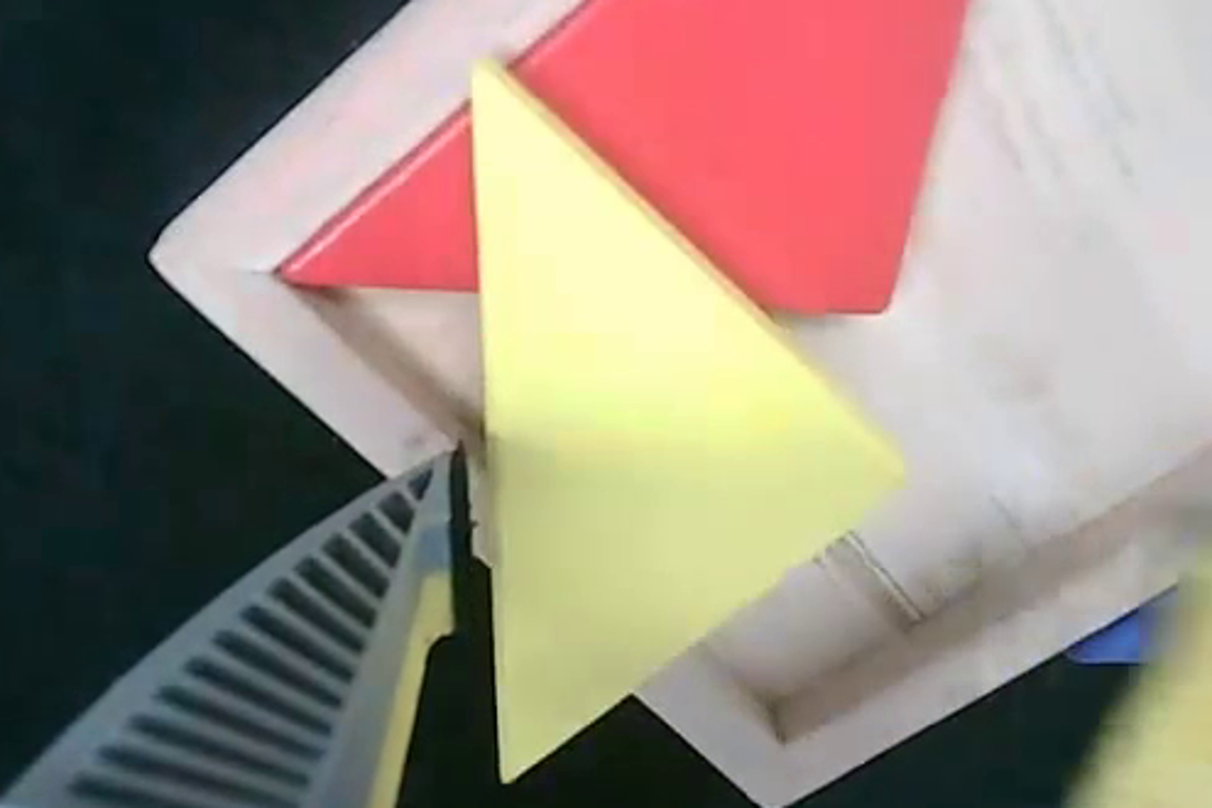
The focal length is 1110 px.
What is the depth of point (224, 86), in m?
0.121
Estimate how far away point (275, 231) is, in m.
0.125
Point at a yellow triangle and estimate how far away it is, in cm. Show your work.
Position in the image: (674, 461)
Endpoints: (484, 421), (851, 406)
Size in the image = √((851 - 484)² + (421 - 406)²) = 367 px
True size ≈ 4.1 cm
Depth = focal length × true size / size in the image = 1110 × 4.1 / 367 = 12.4 cm
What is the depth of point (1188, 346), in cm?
14.3
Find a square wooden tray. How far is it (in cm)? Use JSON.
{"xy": [1098, 358], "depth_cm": 14.3}
